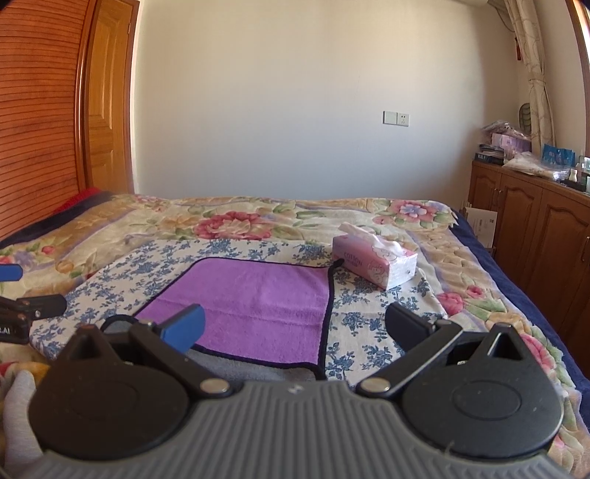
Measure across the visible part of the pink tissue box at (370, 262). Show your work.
True span ≈ 17.5 cm
Endpoints: (332, 253), (414, 274)
Span in the image = sqrt((414 - 332)^2 + (274 - 253)^2) = 85 px
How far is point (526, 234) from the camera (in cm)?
98.6
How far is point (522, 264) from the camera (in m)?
1.012
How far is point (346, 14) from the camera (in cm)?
130.4
